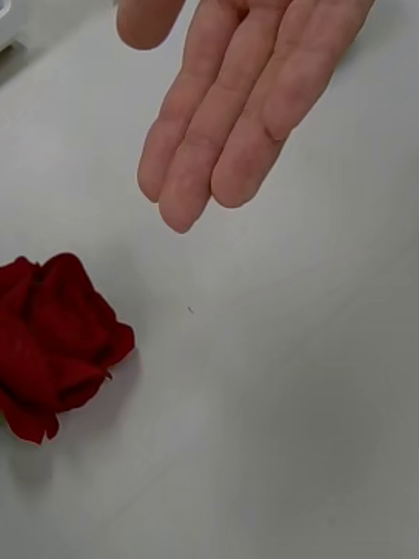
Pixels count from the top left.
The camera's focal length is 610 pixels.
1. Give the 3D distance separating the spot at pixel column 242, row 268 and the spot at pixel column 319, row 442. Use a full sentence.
The spot at pixel column 242, row 268 and the spot at pixel column 319, row 442 sit about 11.0 cm from each other.
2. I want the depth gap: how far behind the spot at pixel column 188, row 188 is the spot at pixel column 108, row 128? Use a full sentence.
Relative to the spot at pixel column 188, row 188, the spot at pixel column 108, row 128 is further back by 23.5 cm.
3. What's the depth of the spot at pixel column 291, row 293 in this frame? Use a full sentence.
The depth of the spot at pixel column 291, row 293 is 30.8 cm.
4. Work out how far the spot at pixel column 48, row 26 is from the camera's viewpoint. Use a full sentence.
The camera sees the spot at pixel column 48, row 26 at a depth of 58.8 cm.
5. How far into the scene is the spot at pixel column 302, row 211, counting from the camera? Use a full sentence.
From the viewpoint of this photo, the spot at pixel column 302, row 211 is 33.8 cm away.
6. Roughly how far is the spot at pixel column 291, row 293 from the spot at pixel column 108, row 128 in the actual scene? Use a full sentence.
The spot at pixel column 291, row 293 and the spot at pixel column 108, row 128 sit about 22.0 cm from each other.
